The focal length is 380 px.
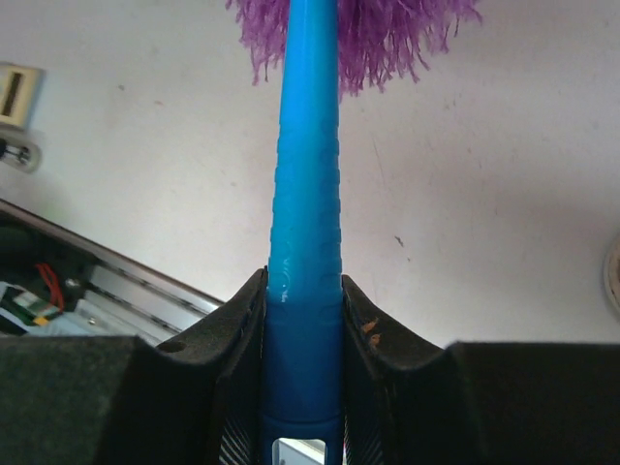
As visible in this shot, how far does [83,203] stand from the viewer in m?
0.455

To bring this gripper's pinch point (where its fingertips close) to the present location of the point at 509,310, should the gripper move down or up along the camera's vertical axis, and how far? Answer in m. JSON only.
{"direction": "down", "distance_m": 0.042}

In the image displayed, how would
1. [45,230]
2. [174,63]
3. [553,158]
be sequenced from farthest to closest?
[45,230], [174,63], [553,158]

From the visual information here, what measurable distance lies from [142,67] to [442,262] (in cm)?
40.2

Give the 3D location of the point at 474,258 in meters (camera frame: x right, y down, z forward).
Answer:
(0.137, 0.018, 0.316)

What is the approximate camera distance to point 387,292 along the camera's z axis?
0.335 metres

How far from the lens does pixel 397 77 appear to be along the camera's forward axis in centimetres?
35.4

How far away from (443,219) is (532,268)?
3.09 inches

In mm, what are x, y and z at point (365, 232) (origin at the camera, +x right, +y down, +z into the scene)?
(51, -4, 346)

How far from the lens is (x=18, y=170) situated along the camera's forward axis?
48.9 cm

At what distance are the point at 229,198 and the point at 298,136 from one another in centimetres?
29.0

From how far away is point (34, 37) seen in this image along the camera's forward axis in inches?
20.39

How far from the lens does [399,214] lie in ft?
1.112

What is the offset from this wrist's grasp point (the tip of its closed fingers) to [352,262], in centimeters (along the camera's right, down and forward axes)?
(4.0, 0.6, 19.7)

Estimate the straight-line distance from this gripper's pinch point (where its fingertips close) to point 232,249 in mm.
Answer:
248

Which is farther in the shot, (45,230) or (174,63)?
(45,230)

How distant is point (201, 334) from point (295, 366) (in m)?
0.028

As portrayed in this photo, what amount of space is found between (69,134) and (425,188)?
435 millimetres

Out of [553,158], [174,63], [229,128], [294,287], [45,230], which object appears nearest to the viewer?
[294,287]

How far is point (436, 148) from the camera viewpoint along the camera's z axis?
336 mm

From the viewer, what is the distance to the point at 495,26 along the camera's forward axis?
0.332m

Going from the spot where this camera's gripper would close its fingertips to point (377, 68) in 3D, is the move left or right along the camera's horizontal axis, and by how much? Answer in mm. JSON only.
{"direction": "right", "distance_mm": 31}

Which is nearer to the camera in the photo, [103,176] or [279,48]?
[279,48]

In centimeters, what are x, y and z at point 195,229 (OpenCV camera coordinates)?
(-11.9, -0.8, 40.2)

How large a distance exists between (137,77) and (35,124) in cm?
16.6

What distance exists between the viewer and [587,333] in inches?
11.26

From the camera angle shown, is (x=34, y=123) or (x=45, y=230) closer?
(x=45, y=230)
